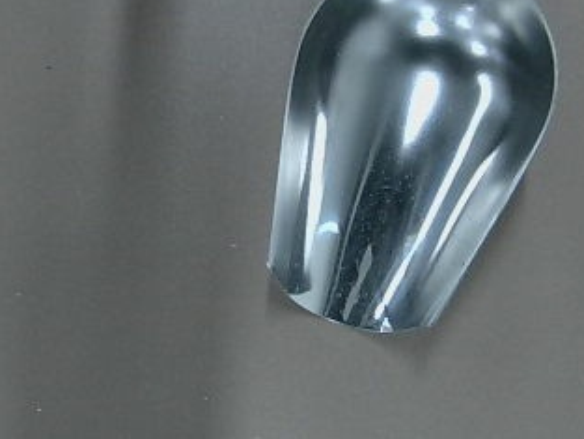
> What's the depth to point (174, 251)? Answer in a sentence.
Relative to the camera, point (174, 251) sits at a depth of 36.1 centimetres.
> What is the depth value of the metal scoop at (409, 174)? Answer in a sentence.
Looking through the camera, the metal scoop at (409, 174) is about 33.6 centimetres away.
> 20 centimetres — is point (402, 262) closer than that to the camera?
no
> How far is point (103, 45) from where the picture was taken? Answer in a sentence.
In camera coordinates, point (103, 45) has a depth of 36.8 centimetres.
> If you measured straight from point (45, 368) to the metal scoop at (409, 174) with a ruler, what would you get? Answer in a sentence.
A straight line from point (45, 368) to the metal scoop at (409, 174) would be 17.0 centimetres long.
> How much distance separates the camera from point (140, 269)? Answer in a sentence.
The range from the camera to point (140, 269) is 36.0 centimetres.
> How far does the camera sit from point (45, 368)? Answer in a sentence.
Point (45, 368) appears at a camera distance of 35.7 centimetres.
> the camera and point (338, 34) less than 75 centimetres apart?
yes
